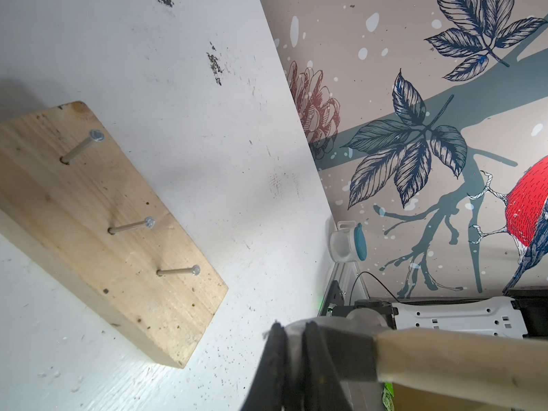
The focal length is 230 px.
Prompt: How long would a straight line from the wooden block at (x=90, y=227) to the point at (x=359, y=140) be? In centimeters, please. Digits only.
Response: 62.2

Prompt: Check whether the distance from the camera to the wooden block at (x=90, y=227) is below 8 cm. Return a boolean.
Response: False

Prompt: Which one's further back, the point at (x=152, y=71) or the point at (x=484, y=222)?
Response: point at (x=484, y=222)

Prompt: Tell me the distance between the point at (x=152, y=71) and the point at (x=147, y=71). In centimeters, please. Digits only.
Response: 0.7

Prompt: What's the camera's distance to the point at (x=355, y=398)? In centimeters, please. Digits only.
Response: 54.3

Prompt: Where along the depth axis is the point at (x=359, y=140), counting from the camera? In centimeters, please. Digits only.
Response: 63.6

